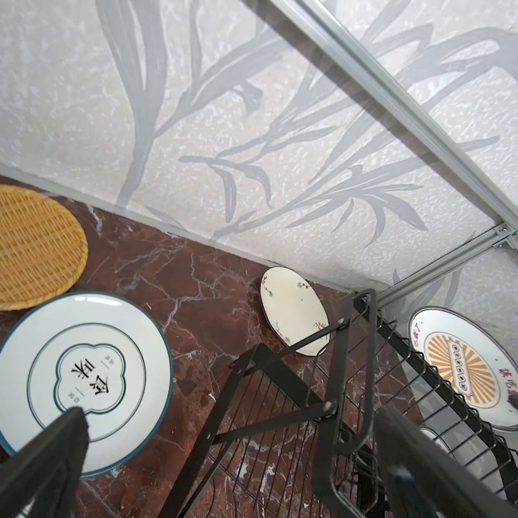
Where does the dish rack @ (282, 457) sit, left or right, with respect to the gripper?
right
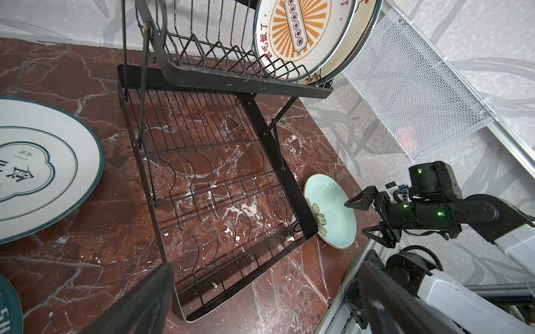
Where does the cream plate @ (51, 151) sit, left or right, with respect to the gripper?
left
